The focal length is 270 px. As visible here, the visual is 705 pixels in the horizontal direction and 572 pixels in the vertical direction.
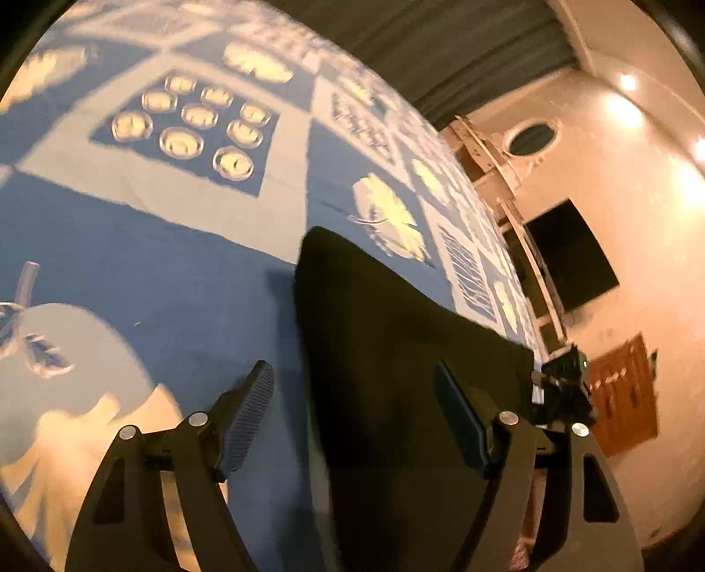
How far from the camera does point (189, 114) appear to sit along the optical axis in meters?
0.157

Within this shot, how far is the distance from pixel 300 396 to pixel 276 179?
0.162 meters

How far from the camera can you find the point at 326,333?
14.0 centimetres

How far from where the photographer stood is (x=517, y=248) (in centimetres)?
187.1

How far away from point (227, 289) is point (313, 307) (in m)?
0.048

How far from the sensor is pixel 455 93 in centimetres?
228.2

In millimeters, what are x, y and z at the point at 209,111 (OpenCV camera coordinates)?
(-128, -164, 174)

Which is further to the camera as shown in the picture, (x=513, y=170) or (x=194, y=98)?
(x=513, y=170)

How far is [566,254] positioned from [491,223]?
112.2cm

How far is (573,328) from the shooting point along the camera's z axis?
1.535 m

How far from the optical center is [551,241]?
1673 millimetres

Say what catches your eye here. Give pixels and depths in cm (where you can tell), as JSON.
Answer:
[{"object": "dark screen", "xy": [569, 260], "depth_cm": 151.8}, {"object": "dark pants", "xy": [397, 352]}, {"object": "bedspread", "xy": [185, 273], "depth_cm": 11.8}]

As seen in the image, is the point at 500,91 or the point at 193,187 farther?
the point at 500,91

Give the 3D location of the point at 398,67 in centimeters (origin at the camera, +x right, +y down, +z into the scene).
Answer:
(46.7, -233.7, 200.9)

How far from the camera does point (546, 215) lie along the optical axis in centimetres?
175.3

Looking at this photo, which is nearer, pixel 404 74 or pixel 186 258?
pixel 186 258

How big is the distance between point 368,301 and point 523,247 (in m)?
2.107

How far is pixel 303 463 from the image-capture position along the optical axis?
0.117m
